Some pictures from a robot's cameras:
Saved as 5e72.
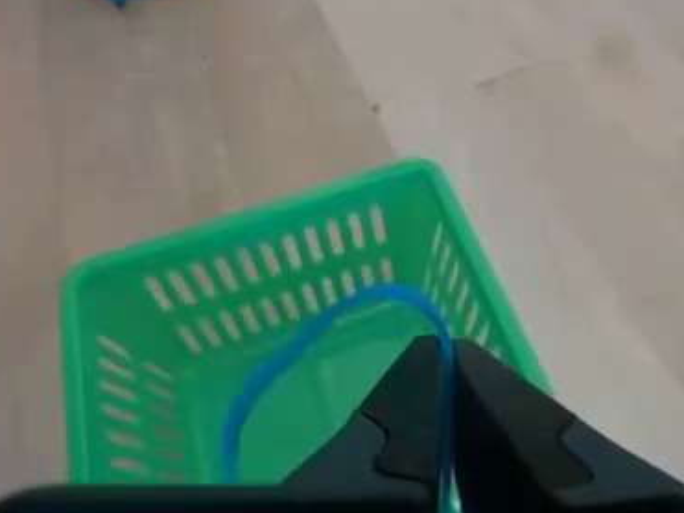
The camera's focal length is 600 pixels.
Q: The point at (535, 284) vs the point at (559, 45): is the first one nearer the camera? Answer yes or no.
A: Yes
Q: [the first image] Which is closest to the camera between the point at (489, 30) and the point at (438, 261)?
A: The point at (438, 261)
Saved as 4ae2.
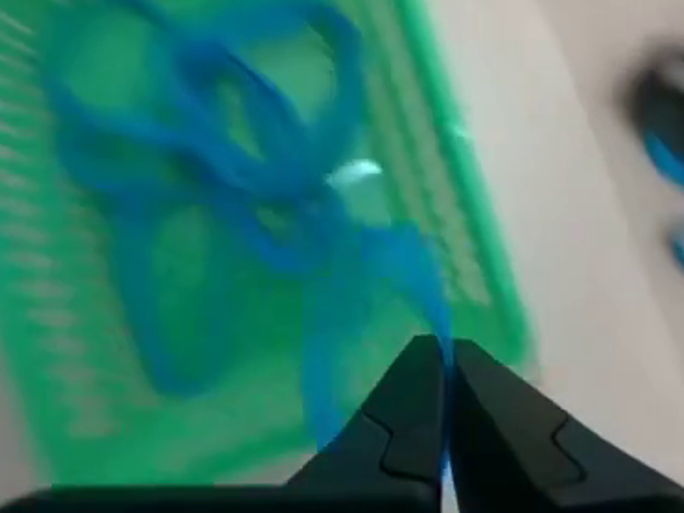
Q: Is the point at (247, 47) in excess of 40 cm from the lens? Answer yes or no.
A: No
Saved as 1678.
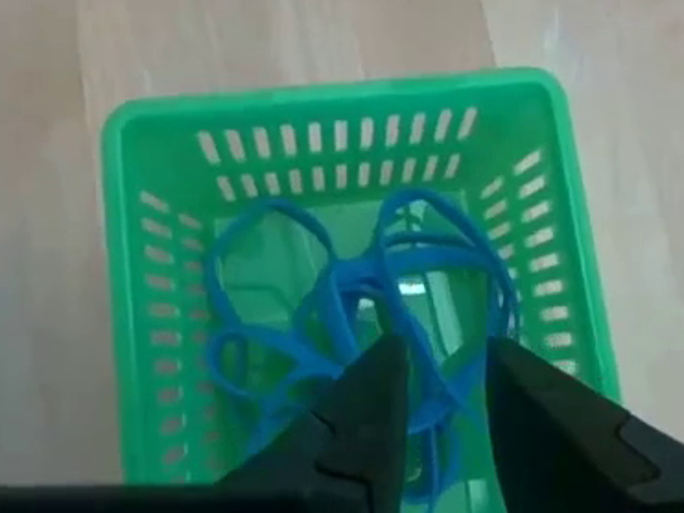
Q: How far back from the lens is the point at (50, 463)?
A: 18.6 cm
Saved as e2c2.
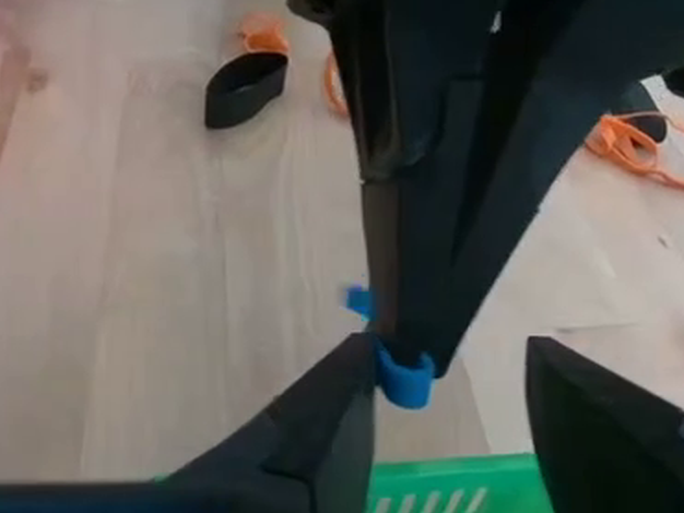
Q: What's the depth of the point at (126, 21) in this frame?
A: 35.3 cm
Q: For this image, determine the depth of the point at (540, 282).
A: 27.6 cm
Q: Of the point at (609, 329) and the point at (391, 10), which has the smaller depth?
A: The point at (391, 10)
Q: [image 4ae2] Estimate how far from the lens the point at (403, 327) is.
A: 19.1 cm
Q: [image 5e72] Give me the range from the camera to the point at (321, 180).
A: 25.2 cm
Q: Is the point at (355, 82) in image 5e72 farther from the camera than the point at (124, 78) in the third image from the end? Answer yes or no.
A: Yes
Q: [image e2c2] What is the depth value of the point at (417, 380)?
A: 10.3 cm
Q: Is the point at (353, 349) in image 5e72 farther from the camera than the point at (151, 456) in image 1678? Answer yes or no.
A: Yes
